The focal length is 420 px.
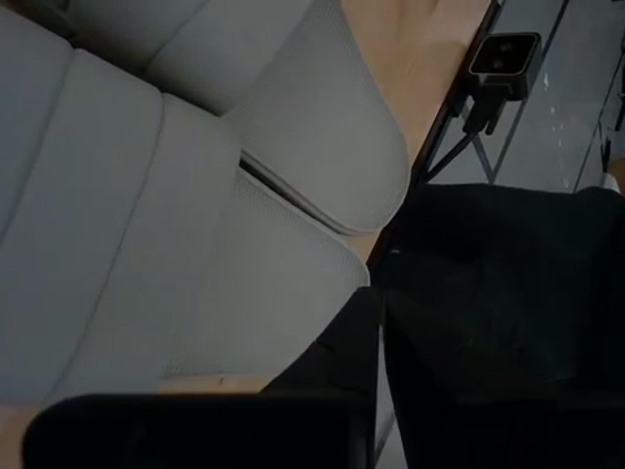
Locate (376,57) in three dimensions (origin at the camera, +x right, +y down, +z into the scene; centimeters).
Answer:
(4.1, -11.1, 26.3)

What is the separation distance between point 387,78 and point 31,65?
0.217 metres

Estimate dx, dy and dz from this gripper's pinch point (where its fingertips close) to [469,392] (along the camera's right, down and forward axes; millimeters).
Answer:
(4, 2, -53)

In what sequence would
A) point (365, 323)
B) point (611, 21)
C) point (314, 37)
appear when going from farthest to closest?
point (611, 21) > point (314, 37) > point (365, 323)

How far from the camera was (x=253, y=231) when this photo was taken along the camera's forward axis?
0.189 m

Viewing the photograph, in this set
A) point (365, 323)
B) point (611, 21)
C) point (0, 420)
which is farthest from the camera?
point (611, 21)

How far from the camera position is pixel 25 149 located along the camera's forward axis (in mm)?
101

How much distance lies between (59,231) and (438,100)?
0.947ft

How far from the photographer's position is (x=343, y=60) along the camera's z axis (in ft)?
0.698

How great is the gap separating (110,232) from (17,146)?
1.08 inches

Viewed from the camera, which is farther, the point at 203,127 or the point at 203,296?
the point at 203,296

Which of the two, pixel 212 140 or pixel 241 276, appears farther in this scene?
pixel 241 276

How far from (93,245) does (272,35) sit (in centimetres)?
8.1

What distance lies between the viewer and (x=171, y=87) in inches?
5.19

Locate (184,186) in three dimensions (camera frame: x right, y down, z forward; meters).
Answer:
(-0.036, -0.013, 0.122)

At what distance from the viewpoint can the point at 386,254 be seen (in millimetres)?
305

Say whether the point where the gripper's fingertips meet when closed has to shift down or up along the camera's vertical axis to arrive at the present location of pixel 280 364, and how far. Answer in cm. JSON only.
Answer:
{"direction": "down", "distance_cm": 4.6}

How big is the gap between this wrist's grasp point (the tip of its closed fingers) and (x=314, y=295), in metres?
0.114

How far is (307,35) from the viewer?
0.644 feet

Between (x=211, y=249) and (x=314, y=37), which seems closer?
(x=211, y=249)

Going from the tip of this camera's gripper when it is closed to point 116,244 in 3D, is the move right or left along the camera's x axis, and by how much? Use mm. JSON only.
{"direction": "left", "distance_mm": 69}

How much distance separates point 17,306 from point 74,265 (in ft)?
0.050

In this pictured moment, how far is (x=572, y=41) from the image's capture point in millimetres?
2576

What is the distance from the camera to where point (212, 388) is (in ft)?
0.673

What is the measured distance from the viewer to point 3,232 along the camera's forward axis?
3.93 inches

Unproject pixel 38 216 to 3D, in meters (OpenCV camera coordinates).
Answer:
(-0.064, -0.004, 0.103)

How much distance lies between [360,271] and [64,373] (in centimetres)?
16.0
